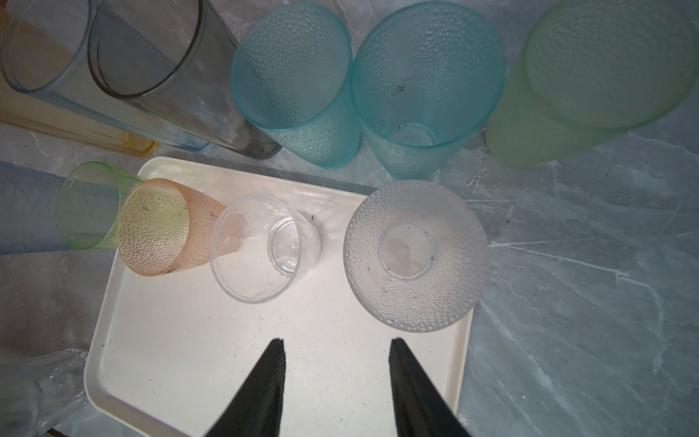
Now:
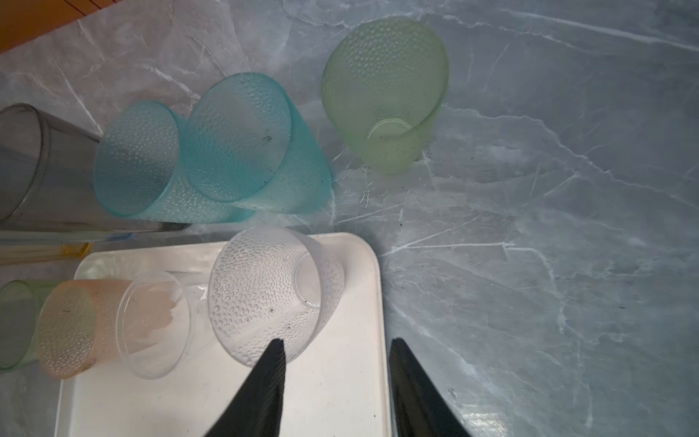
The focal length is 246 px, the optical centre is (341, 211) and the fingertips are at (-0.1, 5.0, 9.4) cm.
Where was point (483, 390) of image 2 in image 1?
[554, 403]
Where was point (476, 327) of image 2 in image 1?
[563, 343]
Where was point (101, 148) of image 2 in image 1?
[242, 44]
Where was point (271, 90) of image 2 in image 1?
[458, 33]
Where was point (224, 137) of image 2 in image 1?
[376, 72]
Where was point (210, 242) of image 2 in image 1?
[293, 181]
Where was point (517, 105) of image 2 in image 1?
[675, 132]
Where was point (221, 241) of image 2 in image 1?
[305, 184]
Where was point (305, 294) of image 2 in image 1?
[388, 261]
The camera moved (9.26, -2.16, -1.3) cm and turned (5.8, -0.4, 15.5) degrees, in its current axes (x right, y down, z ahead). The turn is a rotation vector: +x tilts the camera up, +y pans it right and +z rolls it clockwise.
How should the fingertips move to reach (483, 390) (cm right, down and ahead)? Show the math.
Same point in image 1: (554, 403)
Lens distortion: small
Corrected for the turn = (554, 403) rotated by (-5.8, 0.4, -15.5) degrees = (625, 375)
Parallax in x = 625 - 483 = 142 px
Pixels from centre = 625 - 341 = 284 px
Depth = (focal length * move right - pixels from centre * move ahead) / parallax = (246 * 9.26 - 284 * (-1.3)) / 142 = (2277.96 - (-369.2)) / 142 = 2647.16 / 142 = 18.6 cm
Right of the camera ~ 10.8 cm
Down from the camera ~ 12.7 cm
From the fingertips = (right, down, depth) - fingertips = (10.8, 12.7, 18.6) - (-0.1, 5.0, 9.4) = (10.9, 7.7, 9.2) cm
Would the fingertips close on that exact spot? no
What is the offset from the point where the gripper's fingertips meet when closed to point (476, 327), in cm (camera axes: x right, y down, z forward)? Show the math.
Same point in image 1: (563, 343)
Lens distortion: small
Corrected for the turn = (563, 343) rotated by (-5.8, 0.4, -15.5) degrees = (609, 308)
Parallax in x = 609 - 476 = 133 px
Pixels from centre = 609 - 341 = 268 px
Depth = (focal length * move right - pixels from centre * move ahead) / parallax = (246 * 9.26 - 268 * (-1.3)) / 133 = (2277.96 - (-348.4)) / 133 = 2626.36 / 133 = 19.7 cm
Right of the camera ~ 10.8 cm
Down from the camera ~ 8.8 cm
From the fingertips = (right, down, depth) - fingertips = (10.8, 8.8, 19.7) - (-0.1, 5.0, 9.4) = (10.9, 3.8, 10.3) cm
Would the fingertips close on that exact spot? no
